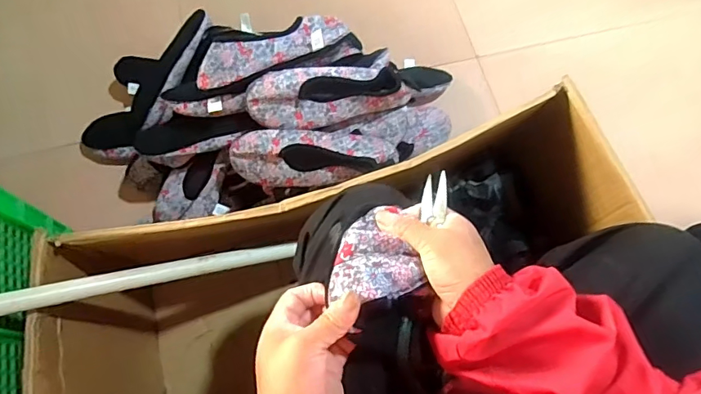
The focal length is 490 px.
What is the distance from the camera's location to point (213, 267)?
2.160 ft

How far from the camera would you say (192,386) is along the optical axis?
2.609 ft

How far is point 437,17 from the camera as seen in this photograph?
106.9 cm

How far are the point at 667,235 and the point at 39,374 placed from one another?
0.711 m

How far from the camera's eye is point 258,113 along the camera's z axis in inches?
29.10

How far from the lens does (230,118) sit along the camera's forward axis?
2.525ft

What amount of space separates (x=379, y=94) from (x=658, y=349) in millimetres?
487

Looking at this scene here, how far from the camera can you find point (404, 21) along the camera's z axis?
3.520 ft

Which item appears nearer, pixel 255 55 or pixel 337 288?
pixel 337 288

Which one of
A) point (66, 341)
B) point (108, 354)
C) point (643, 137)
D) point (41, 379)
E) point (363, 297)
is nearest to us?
point (363, 297)

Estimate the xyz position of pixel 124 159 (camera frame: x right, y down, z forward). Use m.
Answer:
(-0.424, -0.070, 0.918)

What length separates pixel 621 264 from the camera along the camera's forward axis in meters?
0.532

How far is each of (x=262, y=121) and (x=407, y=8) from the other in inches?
20.39

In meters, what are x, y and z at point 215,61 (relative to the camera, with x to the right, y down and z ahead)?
(-0.198, -0.198, 0.717)

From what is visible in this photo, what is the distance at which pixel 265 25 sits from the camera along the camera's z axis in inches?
41.74

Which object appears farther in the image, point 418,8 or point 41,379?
point 418,8

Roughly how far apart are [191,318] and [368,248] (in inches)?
20.91

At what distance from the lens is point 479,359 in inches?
13.60

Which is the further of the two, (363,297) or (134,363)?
(134,363)

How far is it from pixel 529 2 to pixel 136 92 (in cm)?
91.3

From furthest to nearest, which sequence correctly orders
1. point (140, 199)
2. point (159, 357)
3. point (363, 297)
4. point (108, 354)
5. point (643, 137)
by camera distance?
point (643, 137), point (140, 199), point (159, 357), point (108, 354), point (363, 297)

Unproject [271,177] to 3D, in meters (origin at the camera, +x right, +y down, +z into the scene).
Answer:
(-0.124, -0.030, 0.770)

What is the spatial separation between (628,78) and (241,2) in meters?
0.836
